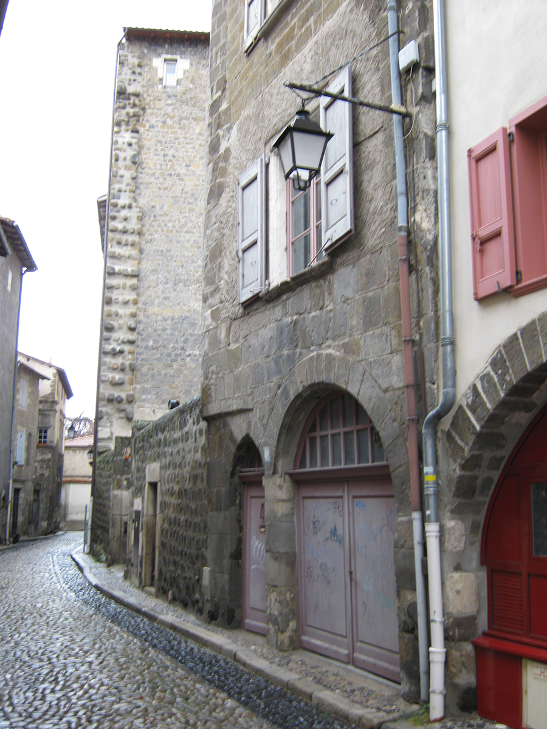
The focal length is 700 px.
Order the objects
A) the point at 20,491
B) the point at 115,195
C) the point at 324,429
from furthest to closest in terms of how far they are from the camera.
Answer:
the point at 20,491, the point at 115,195, the point at 324,429

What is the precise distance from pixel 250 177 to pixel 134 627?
5477 millimetres

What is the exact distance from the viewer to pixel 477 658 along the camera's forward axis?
443 cm

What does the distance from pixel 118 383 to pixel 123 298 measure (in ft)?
7.39

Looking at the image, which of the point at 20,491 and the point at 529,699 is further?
the point at 20,491

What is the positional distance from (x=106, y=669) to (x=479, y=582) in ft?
11.5

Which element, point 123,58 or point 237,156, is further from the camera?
point 123,58

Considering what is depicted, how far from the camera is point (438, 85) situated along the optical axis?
4895 mm

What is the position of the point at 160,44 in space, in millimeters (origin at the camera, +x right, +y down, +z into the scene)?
(-3117, -8848, 19312)

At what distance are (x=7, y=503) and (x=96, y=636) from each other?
20.6 meters

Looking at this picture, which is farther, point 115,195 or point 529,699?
point 115,195

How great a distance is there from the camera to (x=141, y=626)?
8438 mm

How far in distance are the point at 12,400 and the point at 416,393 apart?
947 inches

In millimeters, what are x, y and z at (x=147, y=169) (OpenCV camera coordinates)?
(-3375, -5254, 18781)

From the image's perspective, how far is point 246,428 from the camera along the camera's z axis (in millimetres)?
7613

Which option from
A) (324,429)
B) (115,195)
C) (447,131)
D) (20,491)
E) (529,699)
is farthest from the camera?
(20,491)

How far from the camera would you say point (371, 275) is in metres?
5.65

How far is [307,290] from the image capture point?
6.58 m

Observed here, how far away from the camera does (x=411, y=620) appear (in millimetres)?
4777

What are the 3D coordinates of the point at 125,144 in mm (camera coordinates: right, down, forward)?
(-3963, -5900, 18703)

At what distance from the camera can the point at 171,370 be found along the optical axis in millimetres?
17828

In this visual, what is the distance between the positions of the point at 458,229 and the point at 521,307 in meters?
0.84

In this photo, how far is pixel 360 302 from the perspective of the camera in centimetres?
577
